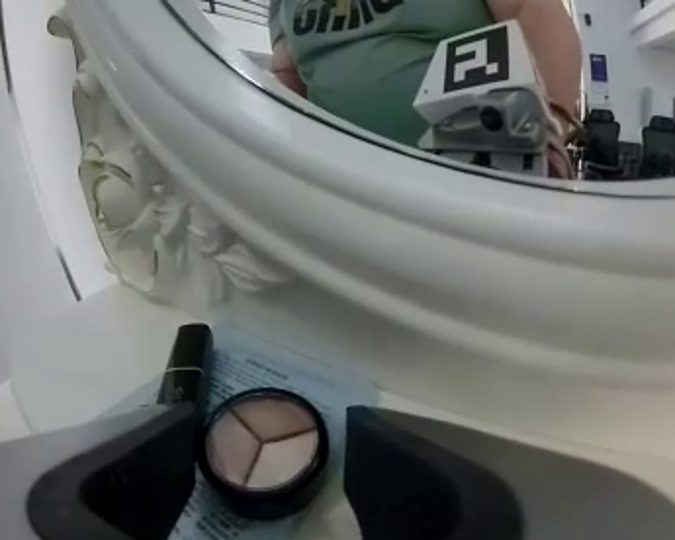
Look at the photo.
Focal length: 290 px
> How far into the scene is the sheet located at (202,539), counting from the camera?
76 millimetres
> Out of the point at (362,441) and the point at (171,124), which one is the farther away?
The point at (171,124)
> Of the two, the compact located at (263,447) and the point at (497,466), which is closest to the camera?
The point at (497,466)
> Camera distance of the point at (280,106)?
116 millimetres
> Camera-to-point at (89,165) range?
175 millimetres
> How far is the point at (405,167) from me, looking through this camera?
98 millimetres
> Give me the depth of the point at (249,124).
101 millimetres
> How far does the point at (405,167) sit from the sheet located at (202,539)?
149 millimetres
